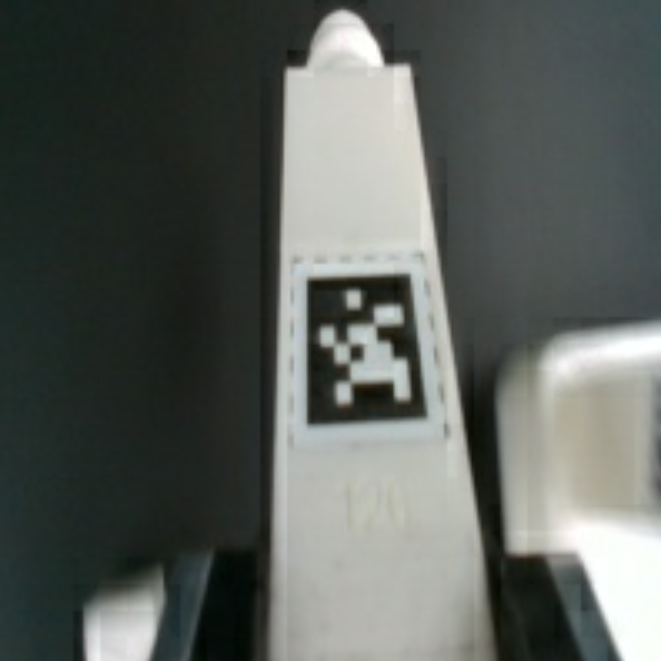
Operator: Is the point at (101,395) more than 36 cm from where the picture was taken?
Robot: no
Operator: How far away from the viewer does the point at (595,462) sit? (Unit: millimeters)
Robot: ~218 mm
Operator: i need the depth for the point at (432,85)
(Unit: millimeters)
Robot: ~225 mm
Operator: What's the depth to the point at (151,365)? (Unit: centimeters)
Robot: ~20 cm
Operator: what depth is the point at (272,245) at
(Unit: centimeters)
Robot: ~21 cm
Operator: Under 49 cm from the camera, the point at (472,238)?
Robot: yes
